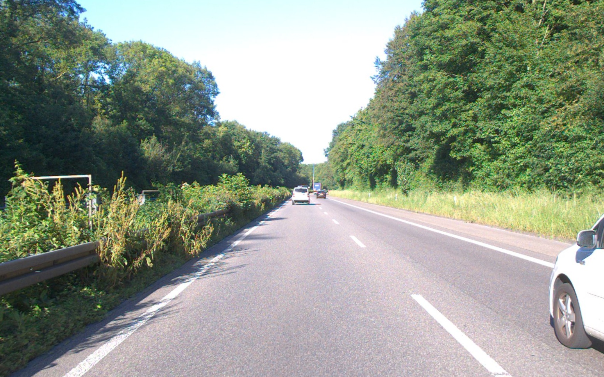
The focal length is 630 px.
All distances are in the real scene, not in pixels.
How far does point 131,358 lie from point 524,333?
4247 millimetres

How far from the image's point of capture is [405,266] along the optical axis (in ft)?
43.3

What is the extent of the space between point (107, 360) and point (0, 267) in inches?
62.5

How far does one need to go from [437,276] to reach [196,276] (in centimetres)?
443

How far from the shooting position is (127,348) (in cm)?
625

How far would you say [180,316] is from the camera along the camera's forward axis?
7.90 meters

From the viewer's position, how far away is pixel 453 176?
168 ft

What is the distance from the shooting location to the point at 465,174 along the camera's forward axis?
4655 cm

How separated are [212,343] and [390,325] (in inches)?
85.2

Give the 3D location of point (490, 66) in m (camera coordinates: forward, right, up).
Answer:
(35.79, 10.76, 6.68)

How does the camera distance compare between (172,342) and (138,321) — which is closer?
(172,342)

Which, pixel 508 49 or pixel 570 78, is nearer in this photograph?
pixel 570 78

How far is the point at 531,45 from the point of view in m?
39.6

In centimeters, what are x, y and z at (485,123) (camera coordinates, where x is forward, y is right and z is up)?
(3733, 1091, 371)

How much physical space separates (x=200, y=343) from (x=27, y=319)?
1641 millimetres

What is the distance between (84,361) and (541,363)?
13.8 ft

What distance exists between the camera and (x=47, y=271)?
7.35 metres

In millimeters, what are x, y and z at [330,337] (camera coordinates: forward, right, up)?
(6765, 307, -1527)

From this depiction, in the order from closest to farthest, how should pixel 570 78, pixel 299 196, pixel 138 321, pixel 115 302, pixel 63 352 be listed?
pixel 63 352 < pixel 138 321 < pixel 115 302 < pixel 570 78 < pixel 299 196

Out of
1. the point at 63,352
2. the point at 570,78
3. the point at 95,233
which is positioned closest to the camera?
the point at 63,352

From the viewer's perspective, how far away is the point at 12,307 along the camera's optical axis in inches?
258

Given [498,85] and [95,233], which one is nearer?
[95,233]

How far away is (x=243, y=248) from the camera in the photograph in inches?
674
